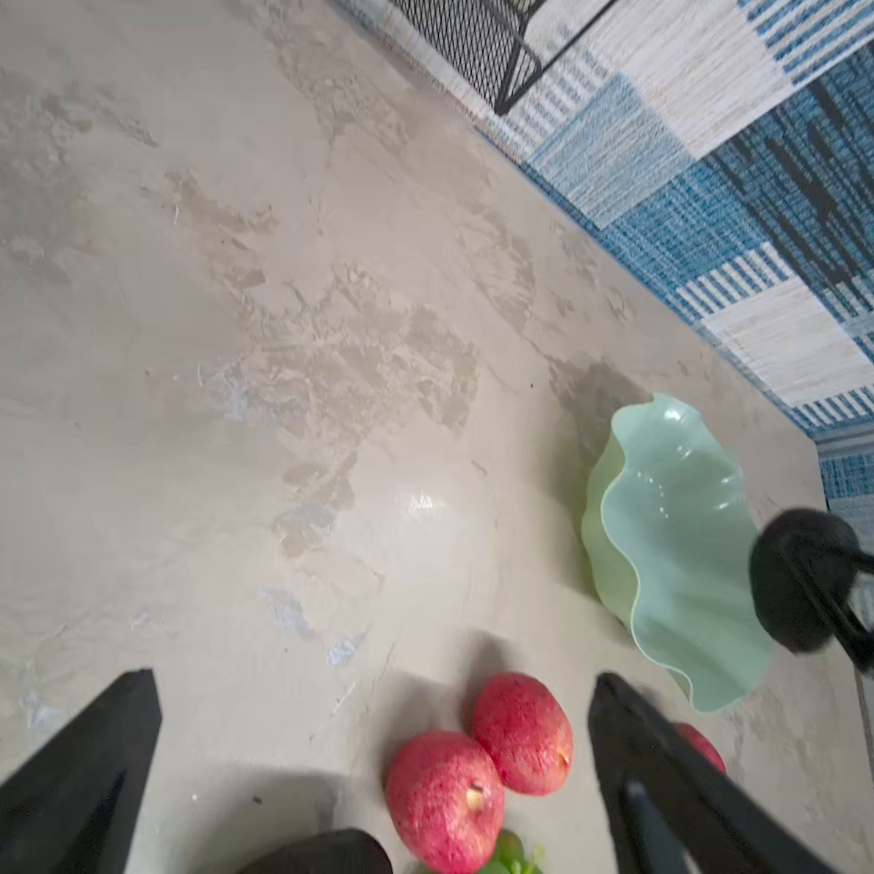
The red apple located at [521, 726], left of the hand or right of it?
Right
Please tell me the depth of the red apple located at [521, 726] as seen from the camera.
About 27.5 cm
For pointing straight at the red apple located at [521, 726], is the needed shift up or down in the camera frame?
Down
